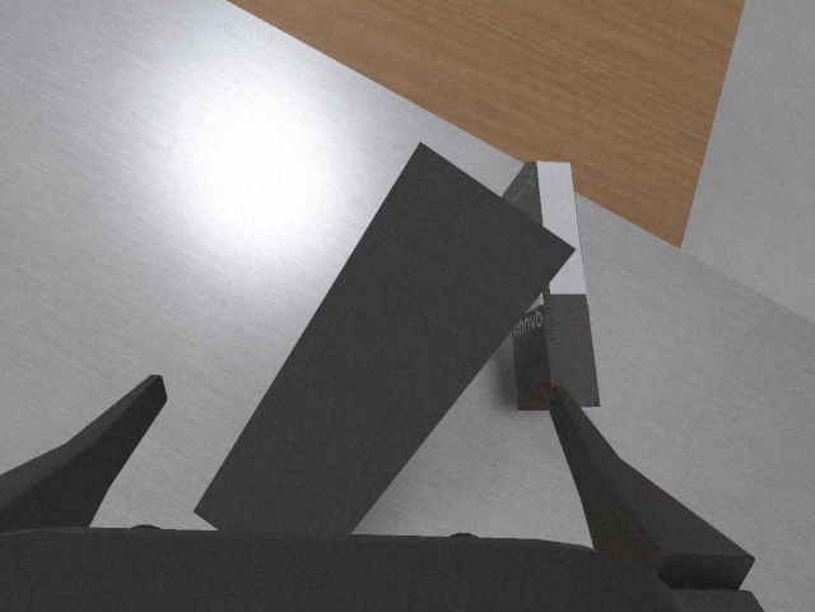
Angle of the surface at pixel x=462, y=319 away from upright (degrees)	57
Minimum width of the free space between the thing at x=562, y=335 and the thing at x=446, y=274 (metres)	0.015
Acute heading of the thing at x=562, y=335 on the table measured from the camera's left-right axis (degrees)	88
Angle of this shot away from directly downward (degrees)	15
